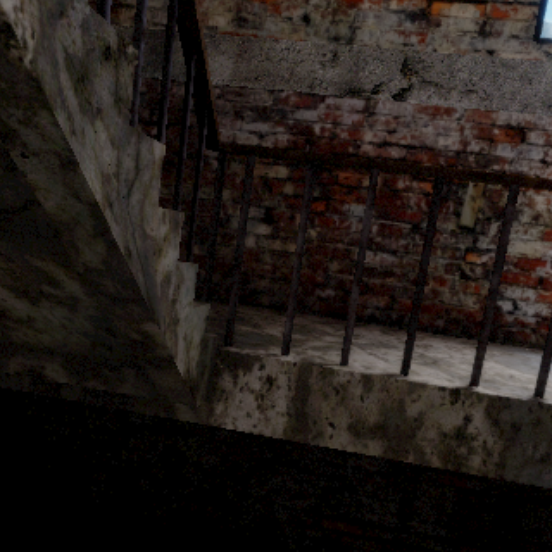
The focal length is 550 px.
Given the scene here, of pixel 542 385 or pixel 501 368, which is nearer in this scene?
pixel 542 385

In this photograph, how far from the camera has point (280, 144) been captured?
146 inches

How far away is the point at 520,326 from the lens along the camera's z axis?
11.6 ft

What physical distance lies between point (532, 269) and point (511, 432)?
176cm

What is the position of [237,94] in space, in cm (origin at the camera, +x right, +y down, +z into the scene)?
(-26, -115, 375)

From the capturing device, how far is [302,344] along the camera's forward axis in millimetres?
2556

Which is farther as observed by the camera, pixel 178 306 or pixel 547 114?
pixel 547 114

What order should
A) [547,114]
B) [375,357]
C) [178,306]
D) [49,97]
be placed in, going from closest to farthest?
1. [49,97]
2. [178,306]
3. [375,357]
4. [547,114]

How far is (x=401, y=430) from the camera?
6.82 ft

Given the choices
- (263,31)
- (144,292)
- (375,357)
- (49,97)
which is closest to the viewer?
(49,97)

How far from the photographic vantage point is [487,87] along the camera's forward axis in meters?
3.53

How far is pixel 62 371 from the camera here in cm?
206

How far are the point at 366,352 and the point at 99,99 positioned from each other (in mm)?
1835

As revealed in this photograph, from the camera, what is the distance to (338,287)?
3.69m

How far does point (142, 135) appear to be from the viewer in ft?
4.01

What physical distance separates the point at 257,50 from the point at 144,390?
254 centimetres

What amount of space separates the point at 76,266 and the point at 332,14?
284cm

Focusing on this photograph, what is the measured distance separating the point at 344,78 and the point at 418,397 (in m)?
2.31

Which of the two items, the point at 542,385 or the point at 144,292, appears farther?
the point at 542,385

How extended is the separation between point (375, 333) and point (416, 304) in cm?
112

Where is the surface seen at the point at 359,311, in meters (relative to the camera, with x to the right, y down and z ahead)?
(0.55, 0.25, 3.67)

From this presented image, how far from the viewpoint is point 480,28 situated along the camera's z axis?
3.52m

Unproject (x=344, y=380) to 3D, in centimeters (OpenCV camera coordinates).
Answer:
(26, 41, 211)
